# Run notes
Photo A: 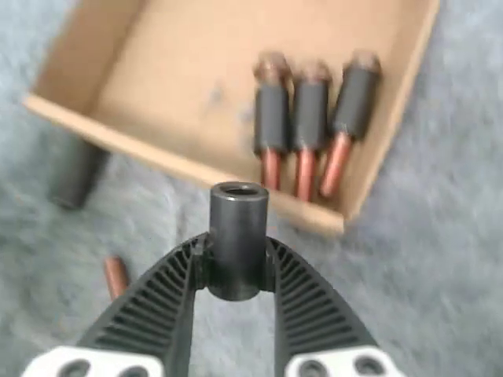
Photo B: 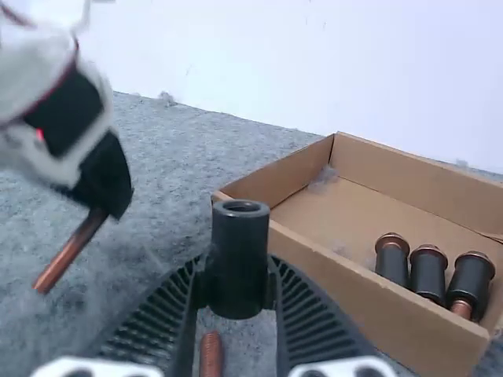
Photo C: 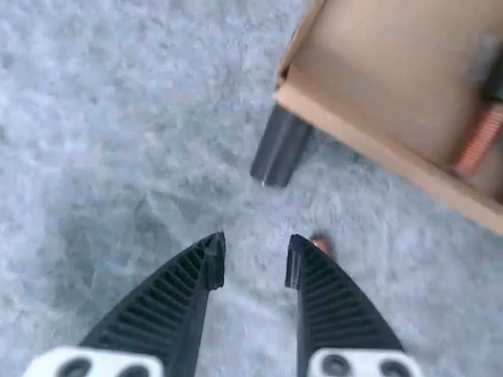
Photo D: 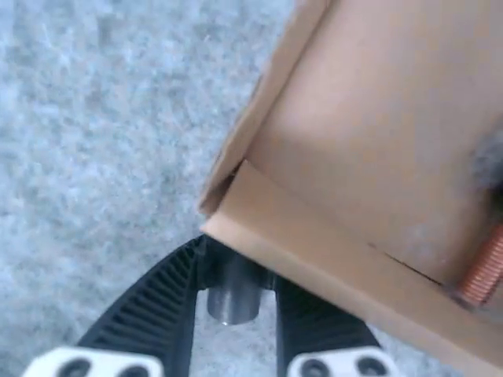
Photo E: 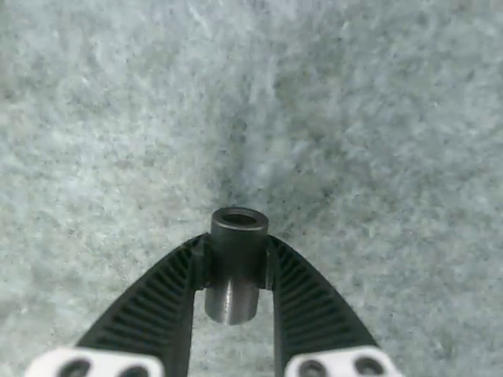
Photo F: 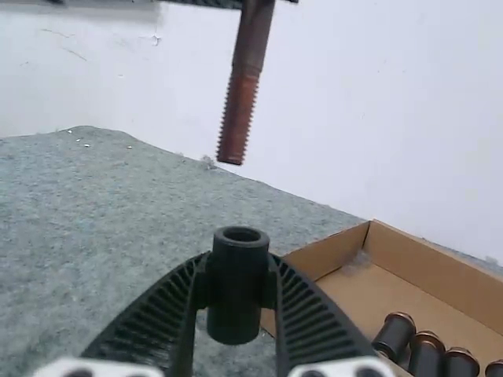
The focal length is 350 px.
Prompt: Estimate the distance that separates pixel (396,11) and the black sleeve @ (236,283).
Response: 0.405 m

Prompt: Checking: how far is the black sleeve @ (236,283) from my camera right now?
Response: 0.114 m

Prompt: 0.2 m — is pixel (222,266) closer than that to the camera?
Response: yes

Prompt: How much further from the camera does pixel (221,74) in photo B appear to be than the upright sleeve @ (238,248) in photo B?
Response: 0.382 m

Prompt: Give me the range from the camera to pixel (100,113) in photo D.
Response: 0.114 m

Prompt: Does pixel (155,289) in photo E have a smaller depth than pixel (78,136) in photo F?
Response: yes

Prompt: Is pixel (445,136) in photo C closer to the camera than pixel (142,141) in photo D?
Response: no

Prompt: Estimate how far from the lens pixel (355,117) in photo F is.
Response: 0.450 m

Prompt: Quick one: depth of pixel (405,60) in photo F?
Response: 0.408 m

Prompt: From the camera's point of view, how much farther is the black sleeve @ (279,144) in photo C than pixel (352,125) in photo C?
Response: 0.029 m

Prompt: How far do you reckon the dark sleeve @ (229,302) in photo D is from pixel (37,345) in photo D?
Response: 0.084 m

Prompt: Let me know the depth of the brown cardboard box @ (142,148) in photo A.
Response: 0.150 m

